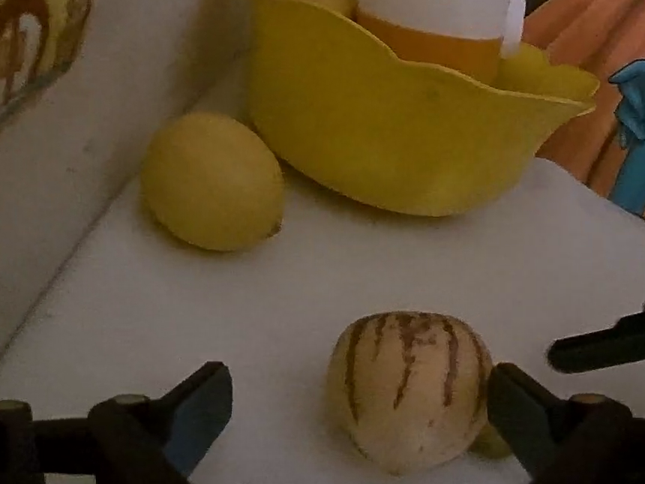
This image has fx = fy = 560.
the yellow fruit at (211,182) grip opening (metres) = 0.06
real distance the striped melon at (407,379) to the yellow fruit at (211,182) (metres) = 0.10
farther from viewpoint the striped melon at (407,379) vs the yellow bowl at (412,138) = yellow bowl
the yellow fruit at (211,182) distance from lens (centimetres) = 20
